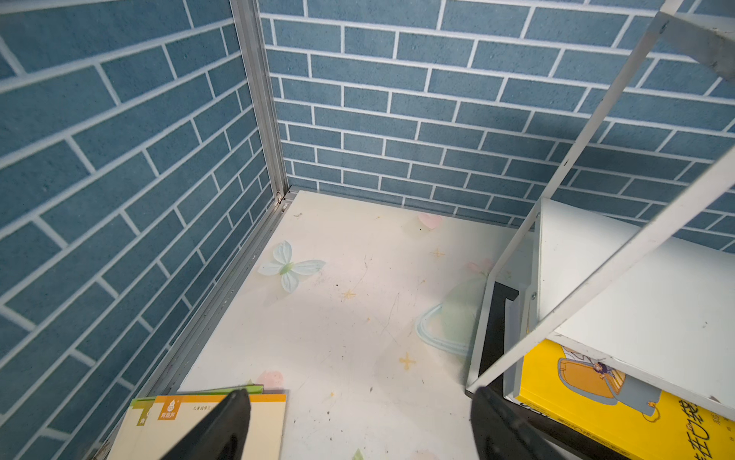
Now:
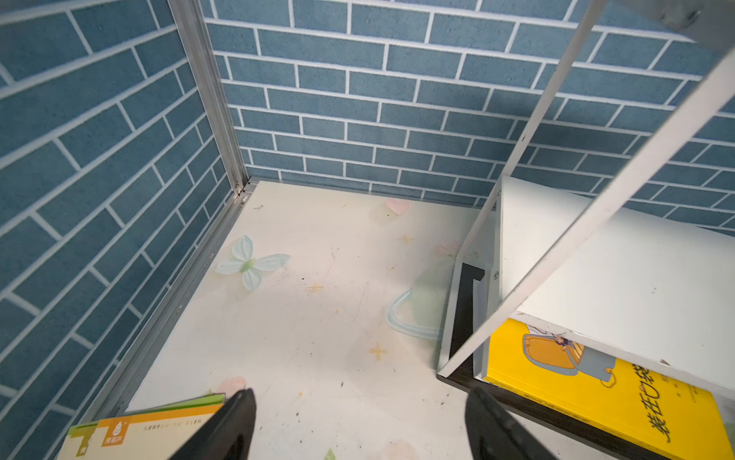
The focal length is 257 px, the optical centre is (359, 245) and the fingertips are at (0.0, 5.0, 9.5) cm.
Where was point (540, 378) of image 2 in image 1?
[576, 404]
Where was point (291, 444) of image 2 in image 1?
[321, 440]
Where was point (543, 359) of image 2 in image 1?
[579, 385]
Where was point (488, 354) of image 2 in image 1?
[521, 374]
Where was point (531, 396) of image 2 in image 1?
[566, 421]
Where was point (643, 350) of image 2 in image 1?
[691, 385]
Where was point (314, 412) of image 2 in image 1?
[344, 413]
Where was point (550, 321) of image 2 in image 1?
[589, 345]
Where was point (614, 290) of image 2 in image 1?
[660, 321]
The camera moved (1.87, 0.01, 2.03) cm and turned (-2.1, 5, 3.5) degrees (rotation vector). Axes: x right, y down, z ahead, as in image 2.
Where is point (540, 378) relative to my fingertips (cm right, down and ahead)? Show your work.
Same point in image 1: (576, 404)
Lens distortion: small
Without the rotation = (576, 404) rotated by (2.1, -5, -3.5) degrees = (544, 370)
Disparity in y = 370 − 378 = -8 px, too small to triangulate
Depth ≈ 26.0 cm
Right of the camera ≈ 18.4 cm
Down from the camera ≈ 12.5 cm
From the fingertips = (right, down, depth) − fingertips = (18.4, 12.5, 26.0) − (0.0, 5.0, 9.5) = (18.4, 7.5, 16.5) cm
Between the fingers? no
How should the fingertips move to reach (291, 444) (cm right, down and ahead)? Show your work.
Same point in image 1: (321, 440)
Lens distortion: small
Without the rotation = (321, 440) rotated by (2.1, -5, -3.5) degrees = (311, 431)
Disparity in x = 311 − 291 = 20 px
Pixels from centre = 311 − 359 = -48 px
Depth = (focal length × move right − pixels from centre × move ahead) / disparity = (257 × 1.87 − (-48) × 2.03) / 20 = (480.59 − (-97.44)) / 20 = 578.03 / 20 = 28.9 cm
Right of the camera ≈ -7.6 cm
Down from the camera ≈ 20.8 cm
From the fingertips = (right, down, depth) − fingertips = (-7.6, 20.8, 28.9) − (0.0, 5.0, 9.5) = (-7.6, 15.8, 19.4) cm
Between the fingers? no
